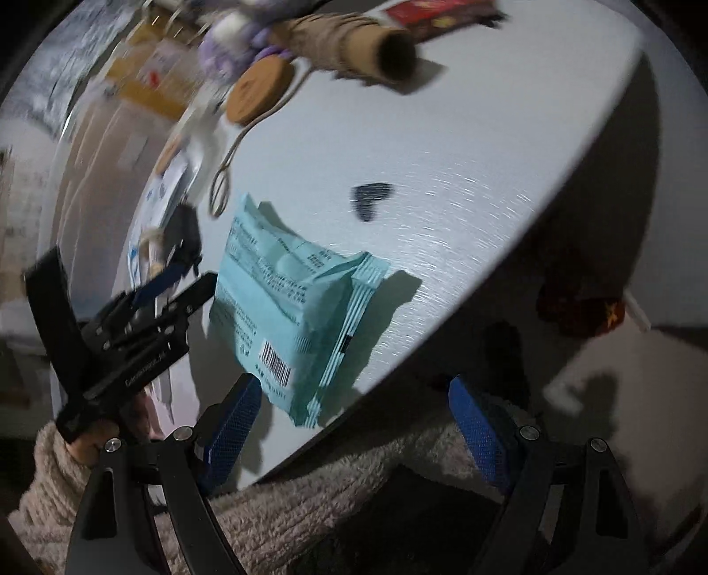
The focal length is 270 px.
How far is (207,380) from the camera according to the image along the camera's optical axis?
23.4cm

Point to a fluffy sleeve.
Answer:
(58,469)

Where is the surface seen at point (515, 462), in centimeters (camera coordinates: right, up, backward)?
(4.7, -4.7, -6.1)

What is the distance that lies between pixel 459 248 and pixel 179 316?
0.17 metres

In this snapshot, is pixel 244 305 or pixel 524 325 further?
pixel 524 325

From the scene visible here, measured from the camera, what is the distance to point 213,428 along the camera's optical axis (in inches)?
2.68

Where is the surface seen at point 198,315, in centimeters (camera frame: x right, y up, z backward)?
(-16.2, -1.1, -24.7)

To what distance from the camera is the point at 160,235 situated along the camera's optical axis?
0.28m

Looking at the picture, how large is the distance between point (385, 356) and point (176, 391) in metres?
0.29

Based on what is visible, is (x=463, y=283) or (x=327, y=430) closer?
(x=463, y=283)

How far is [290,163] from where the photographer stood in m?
0.19

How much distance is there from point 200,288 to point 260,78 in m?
0.23

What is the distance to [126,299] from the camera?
0.18m

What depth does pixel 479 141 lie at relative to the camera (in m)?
0.12

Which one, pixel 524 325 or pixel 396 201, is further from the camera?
pixel 524 325

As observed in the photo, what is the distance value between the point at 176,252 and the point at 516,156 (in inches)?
12.27

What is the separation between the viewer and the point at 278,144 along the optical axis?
0.670 feet

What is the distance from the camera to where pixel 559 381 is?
1.988 ft
